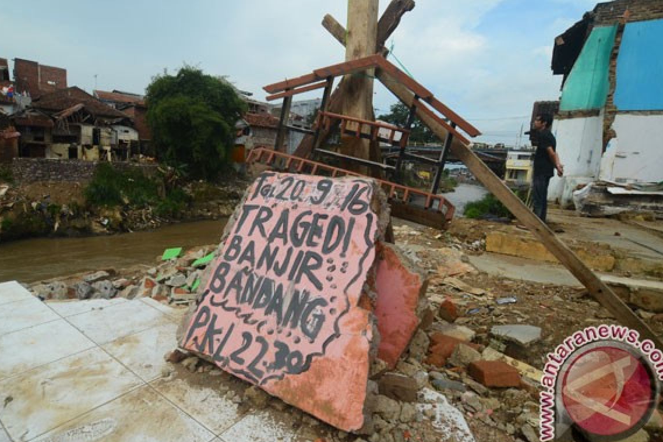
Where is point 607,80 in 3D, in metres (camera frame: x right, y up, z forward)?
(8.80, 4.47, 11.33)

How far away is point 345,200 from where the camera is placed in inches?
98.2

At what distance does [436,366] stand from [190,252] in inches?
243

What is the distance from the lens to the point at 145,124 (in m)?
26.7

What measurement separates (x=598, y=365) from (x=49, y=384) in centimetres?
374

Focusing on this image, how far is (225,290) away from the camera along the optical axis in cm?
254

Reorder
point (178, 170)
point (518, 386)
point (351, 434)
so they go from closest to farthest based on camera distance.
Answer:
point (351, 434) → point (518, 386) → point (178, 170)

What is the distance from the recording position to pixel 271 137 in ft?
108

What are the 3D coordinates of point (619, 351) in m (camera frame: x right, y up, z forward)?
(2.08, -0.94, 2.56)

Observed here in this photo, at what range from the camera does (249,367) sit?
2138 millimetres

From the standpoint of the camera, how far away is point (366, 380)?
6.06 feet

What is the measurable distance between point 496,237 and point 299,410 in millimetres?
5020

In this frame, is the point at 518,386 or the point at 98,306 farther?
the point at 98,306

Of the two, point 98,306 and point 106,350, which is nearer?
point 106,350

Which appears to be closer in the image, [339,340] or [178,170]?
[339,340]

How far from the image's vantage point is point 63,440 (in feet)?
5.79

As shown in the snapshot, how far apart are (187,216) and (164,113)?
675cm

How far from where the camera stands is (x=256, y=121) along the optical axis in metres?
32.2

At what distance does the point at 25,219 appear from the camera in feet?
51.6

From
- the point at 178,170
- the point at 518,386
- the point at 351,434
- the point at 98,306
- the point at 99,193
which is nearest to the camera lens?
the point at 351,434

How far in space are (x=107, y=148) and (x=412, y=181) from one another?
80.7 ft

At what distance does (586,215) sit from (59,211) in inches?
842

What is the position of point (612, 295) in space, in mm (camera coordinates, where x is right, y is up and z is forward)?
(2173, -577, 2743)
